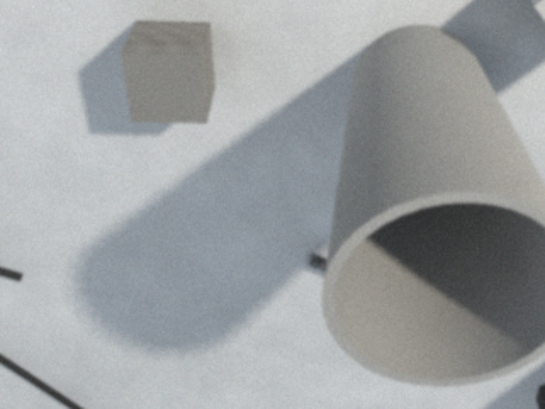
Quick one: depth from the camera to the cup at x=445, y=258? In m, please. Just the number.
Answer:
0.24
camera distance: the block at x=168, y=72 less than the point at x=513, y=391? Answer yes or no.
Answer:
yes
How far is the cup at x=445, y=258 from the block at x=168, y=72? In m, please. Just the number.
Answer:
0.11
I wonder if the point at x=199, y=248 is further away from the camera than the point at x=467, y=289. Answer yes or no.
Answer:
yes
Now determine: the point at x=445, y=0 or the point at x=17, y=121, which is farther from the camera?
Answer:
point at x=17, y=121
